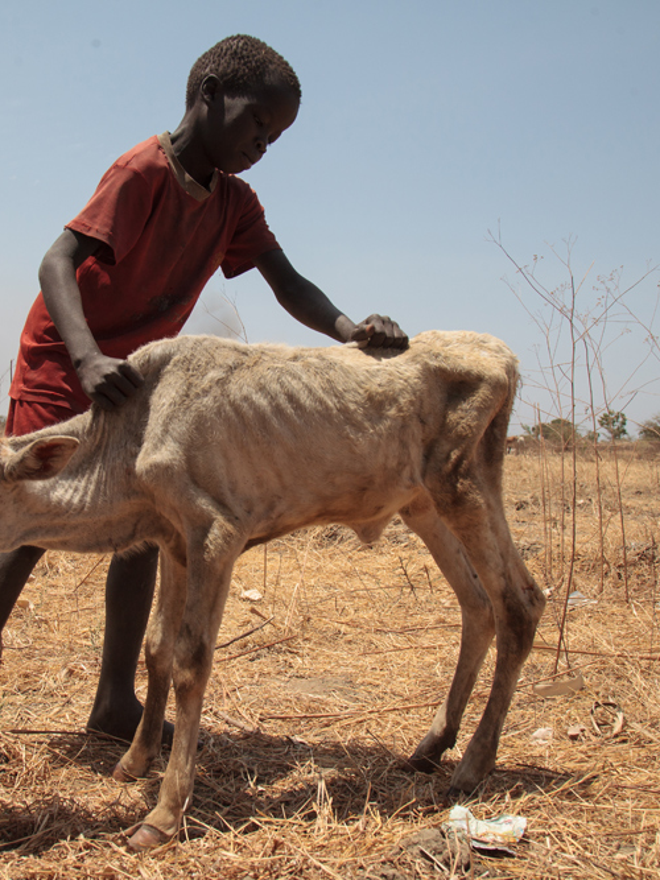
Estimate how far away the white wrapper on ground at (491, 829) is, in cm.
243.8
